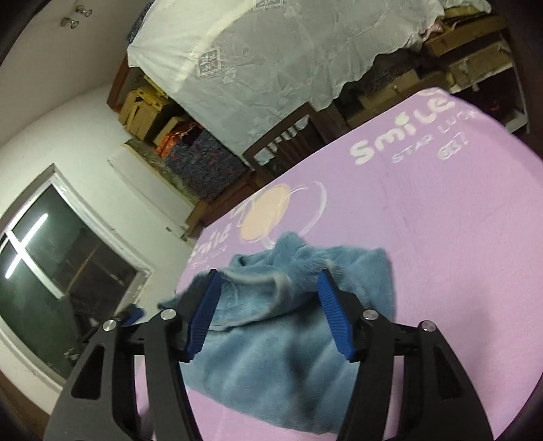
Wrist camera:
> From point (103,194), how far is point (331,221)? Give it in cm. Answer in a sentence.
Taking depth into account, point (103,194) and point (331,221) are 146.8 centimeters apart.
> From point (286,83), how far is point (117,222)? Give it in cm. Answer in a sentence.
Taking depth into account, point (286,83) and point (117,222) are 130.7 centimeters apart.
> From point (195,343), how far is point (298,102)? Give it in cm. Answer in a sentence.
Taking depth into account, point (195,343) and point (298,102) are 98.4 centimeters apart.
